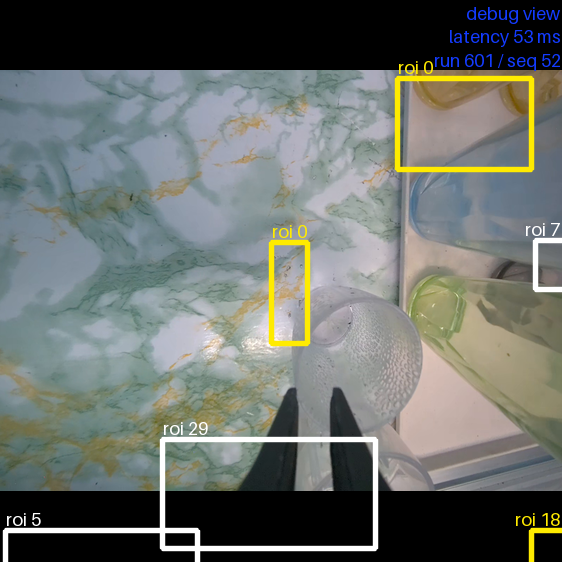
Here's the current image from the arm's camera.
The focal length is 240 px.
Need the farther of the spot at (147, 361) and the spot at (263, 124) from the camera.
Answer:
spot at (147, 361)
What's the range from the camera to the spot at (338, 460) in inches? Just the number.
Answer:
2.7
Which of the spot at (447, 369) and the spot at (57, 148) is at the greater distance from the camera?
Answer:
spot at (447, 369)
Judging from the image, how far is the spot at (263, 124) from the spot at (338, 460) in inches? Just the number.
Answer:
7.5
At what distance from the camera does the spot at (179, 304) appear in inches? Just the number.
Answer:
7.6
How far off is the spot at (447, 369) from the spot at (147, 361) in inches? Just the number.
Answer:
10.5
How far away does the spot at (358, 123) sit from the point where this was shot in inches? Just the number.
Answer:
6.9
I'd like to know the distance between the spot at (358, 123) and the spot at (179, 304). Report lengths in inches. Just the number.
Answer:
7.6
